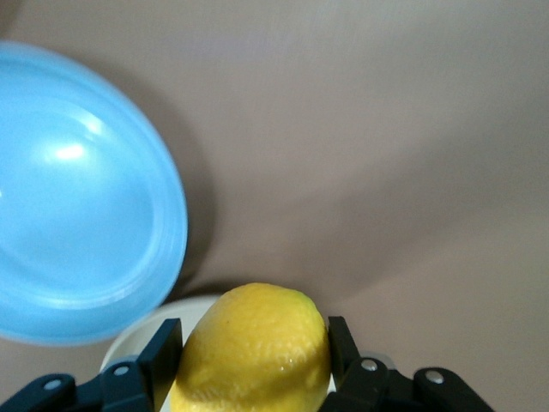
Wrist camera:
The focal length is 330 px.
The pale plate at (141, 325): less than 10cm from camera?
no
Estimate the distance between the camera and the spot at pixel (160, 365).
12.4cm
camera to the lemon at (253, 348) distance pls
12.4cm
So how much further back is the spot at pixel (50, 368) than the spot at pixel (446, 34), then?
7.7cm
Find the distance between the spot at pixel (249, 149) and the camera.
22.3cm
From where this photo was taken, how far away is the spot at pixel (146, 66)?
20.5cm
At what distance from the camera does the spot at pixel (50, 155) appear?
20.6cm
